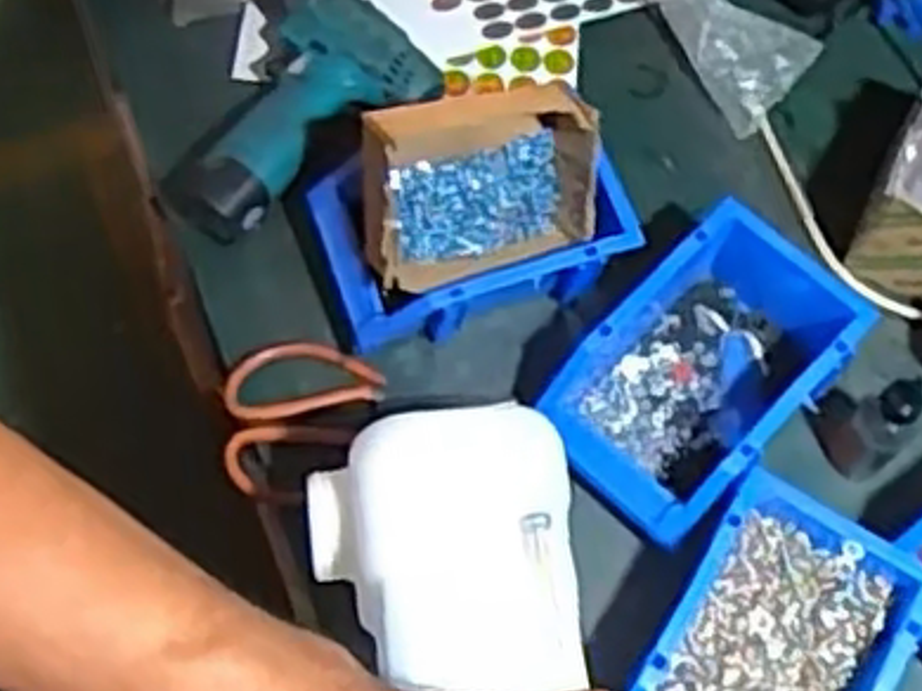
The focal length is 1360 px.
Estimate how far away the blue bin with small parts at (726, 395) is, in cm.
82.8
